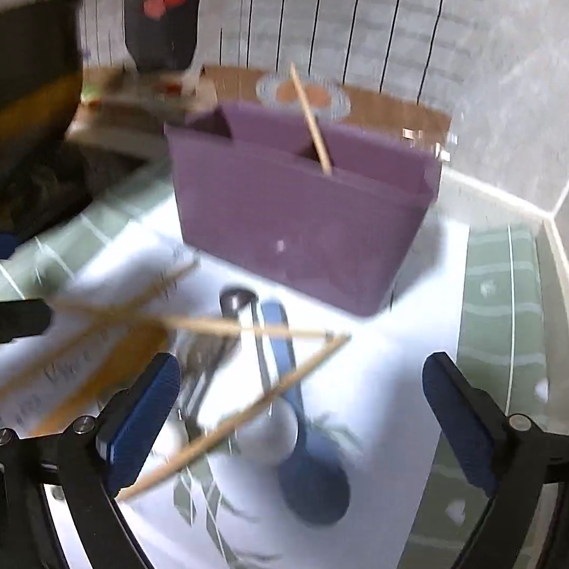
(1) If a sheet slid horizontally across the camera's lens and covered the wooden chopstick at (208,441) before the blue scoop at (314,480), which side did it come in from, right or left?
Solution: left
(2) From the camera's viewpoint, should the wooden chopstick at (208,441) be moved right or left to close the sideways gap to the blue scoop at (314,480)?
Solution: right
